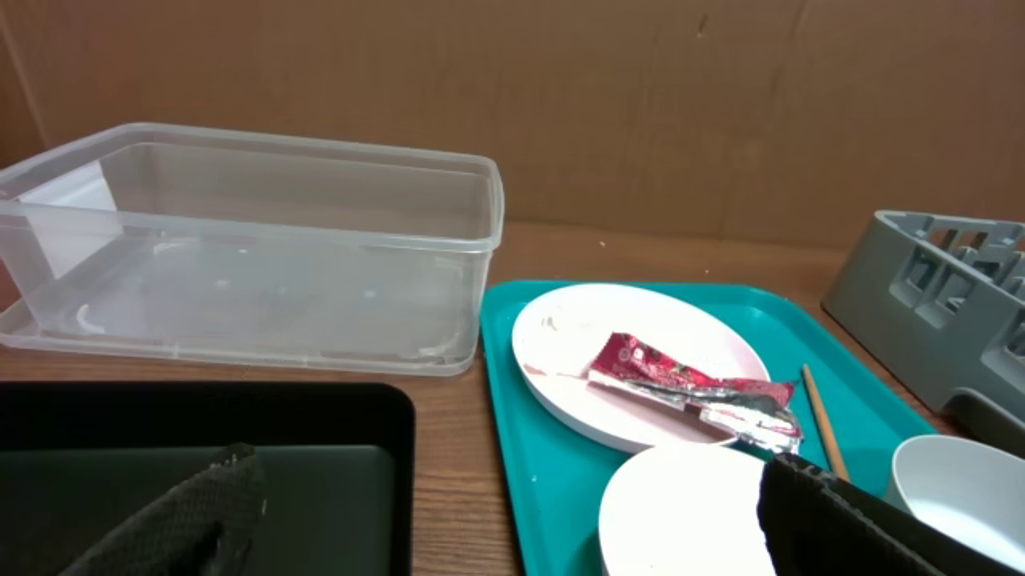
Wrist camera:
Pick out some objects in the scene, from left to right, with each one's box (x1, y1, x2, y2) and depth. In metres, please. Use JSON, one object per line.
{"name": "clear plastic container", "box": [0, 125, 503, 376], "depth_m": 0.299}
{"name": "black tray", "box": [0, 382, 415, 576], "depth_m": 0.287}
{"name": "teal tray", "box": [480, 280, 935, 576], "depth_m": 0.297}
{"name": "white plate", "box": [512, 285, 769, 453], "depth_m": 0.400}
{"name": "red snack wrapper", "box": [588, 333, 802, 451], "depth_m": 0.311}
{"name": "white plate", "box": [599, 443, 775, 576], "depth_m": 0.265}
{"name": "wooden stick", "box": [802, 365, 849, 482], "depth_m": 0.363}
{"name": "gray plastic basket", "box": [823, 211, 1025, 458], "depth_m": 0.408}
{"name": "white bowl", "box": [887, 435, 1025, 571], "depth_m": 0.297}

